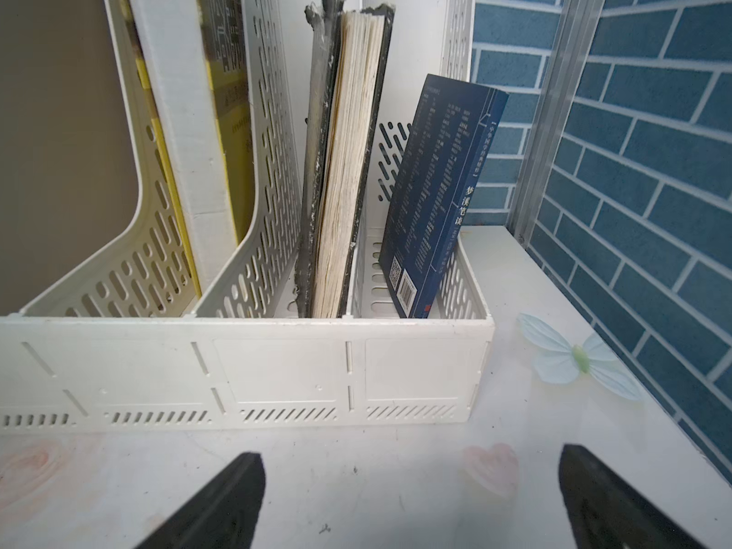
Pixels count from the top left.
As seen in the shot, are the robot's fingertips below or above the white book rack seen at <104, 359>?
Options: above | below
below
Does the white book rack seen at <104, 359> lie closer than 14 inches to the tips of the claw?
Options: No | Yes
Yes
